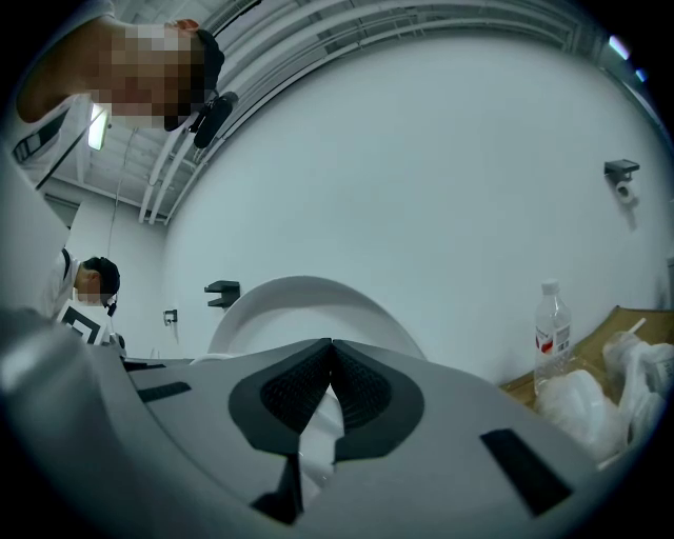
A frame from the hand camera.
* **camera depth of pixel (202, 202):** 42.3 inches
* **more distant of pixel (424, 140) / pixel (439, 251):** pixel (424, 140)
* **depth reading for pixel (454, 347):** 10.7 inches
